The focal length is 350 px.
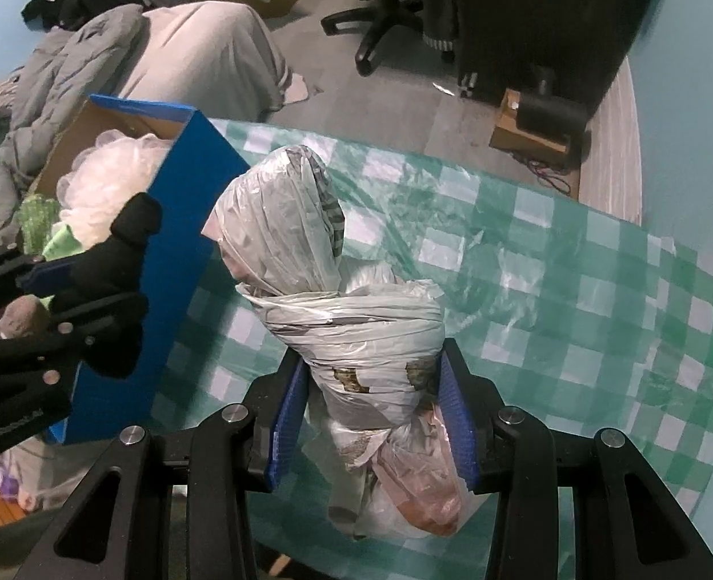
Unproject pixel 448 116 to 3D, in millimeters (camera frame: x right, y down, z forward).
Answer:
(306, -579, 1052)

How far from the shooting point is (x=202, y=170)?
261 mm

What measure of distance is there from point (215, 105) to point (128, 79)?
0.330 meters

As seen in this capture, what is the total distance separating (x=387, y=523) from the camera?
102 millimetres

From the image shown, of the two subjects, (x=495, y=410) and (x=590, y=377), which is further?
(x=590, y=377)

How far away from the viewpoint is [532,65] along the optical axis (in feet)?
2.502

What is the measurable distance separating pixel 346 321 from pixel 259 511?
0.271 meters

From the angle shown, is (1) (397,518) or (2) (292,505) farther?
(2) (292,505)

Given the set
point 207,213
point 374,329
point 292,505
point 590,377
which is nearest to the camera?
point 374,329

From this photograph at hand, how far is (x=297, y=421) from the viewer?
9.0 centimetres

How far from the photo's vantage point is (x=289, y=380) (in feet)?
0.307

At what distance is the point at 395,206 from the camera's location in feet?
0.957

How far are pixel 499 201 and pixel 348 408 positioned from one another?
0.242 metres

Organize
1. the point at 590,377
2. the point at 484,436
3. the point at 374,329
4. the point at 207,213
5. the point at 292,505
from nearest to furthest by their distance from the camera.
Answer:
the point at 484,436 → the point at 374,329 → the point at 590,377 → the point at 292,505 → the point at 207,213

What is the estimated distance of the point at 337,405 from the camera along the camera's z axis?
96 mm

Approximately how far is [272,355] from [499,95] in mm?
1123

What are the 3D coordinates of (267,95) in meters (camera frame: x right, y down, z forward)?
(-0.338, -0.704, 1.125)

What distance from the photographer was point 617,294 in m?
0.238

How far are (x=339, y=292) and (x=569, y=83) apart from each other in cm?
107.4

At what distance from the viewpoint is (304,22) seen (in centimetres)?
128.8

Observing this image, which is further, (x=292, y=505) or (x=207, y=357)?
(x=207, y=357)

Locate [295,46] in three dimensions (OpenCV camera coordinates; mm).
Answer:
(-283, -1051, 1257)
